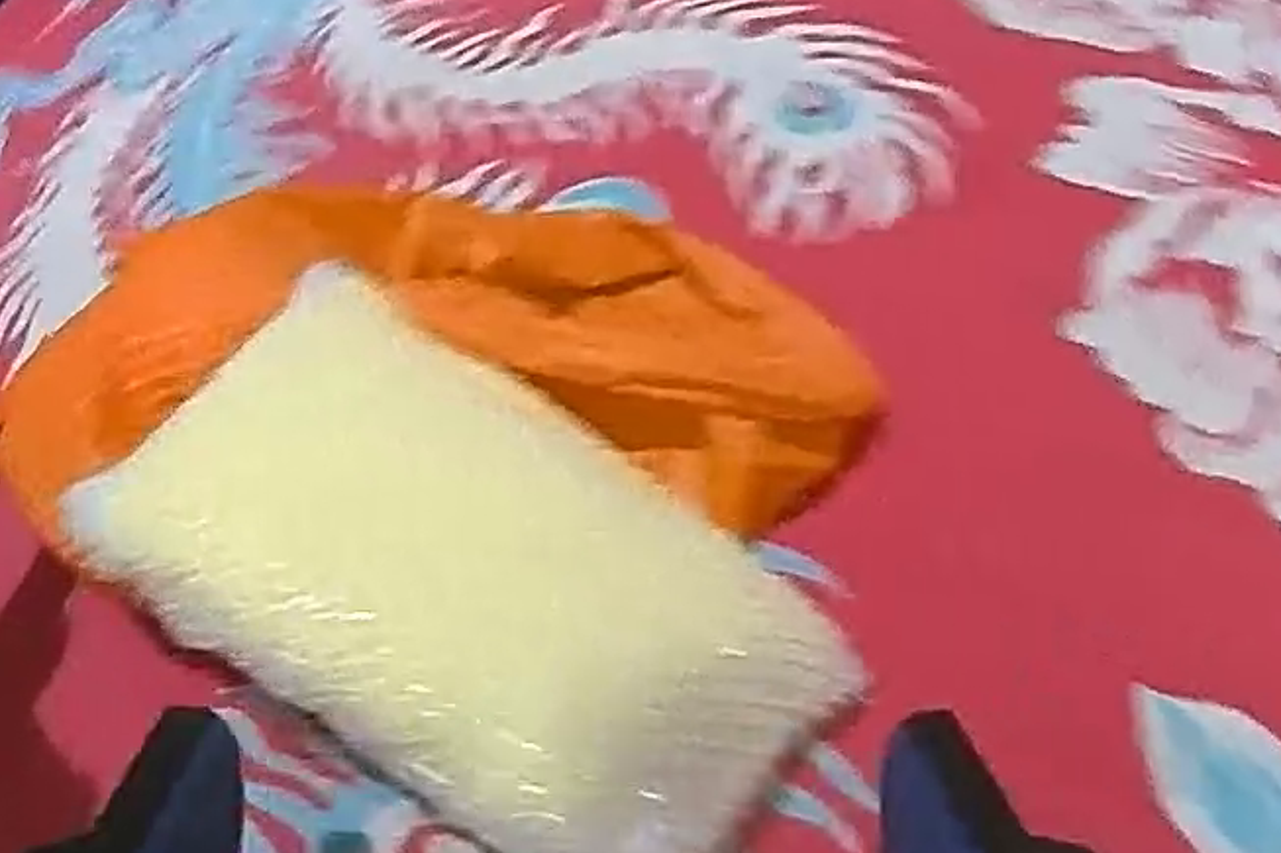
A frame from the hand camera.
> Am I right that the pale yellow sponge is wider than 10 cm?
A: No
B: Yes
A
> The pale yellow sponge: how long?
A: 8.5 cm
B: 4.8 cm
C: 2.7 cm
A
